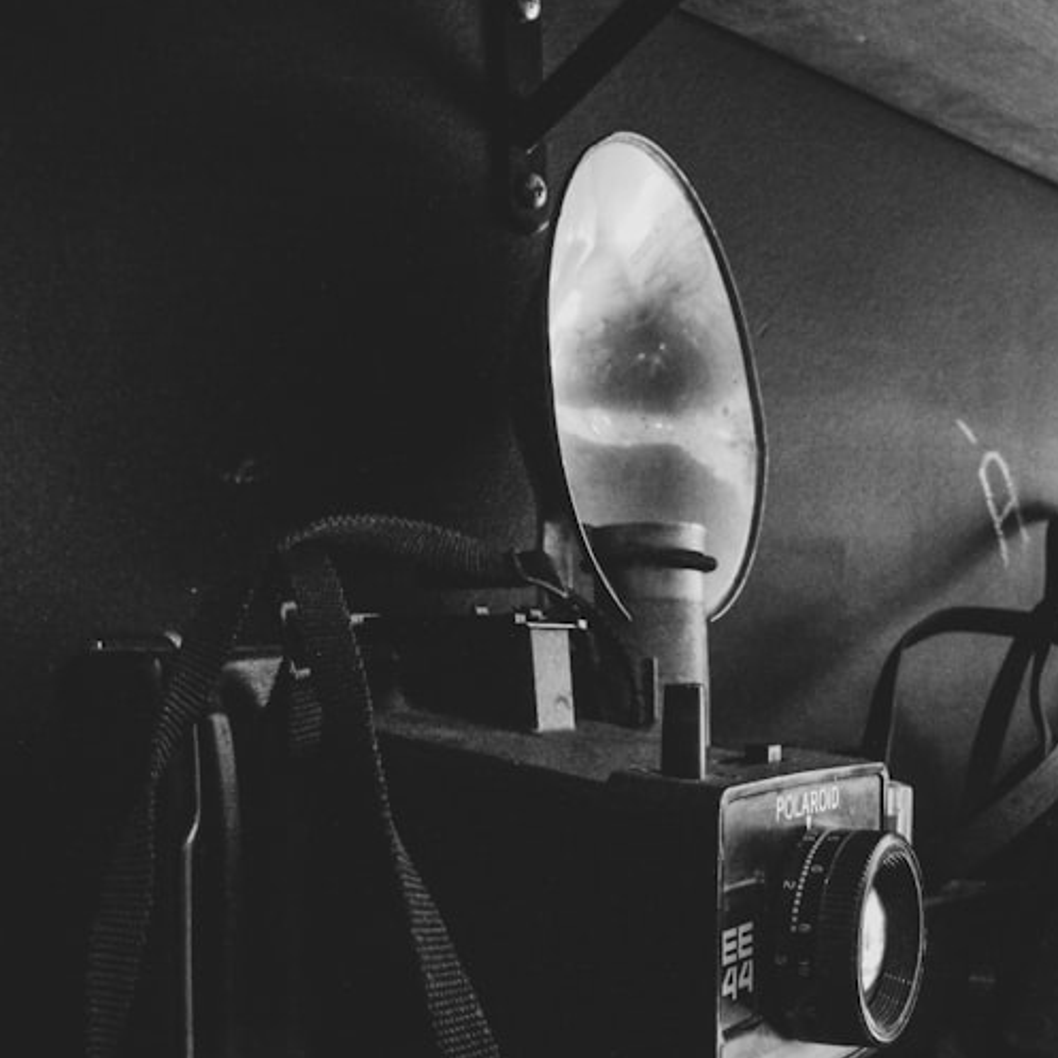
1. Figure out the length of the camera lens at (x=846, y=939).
61 millimetres
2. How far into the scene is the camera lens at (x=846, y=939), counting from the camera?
618 millimetres
